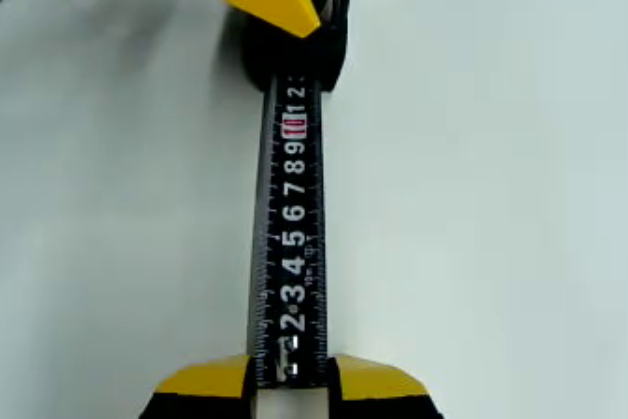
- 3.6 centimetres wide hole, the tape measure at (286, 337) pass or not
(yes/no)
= Yes.
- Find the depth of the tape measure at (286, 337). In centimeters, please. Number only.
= 11.4
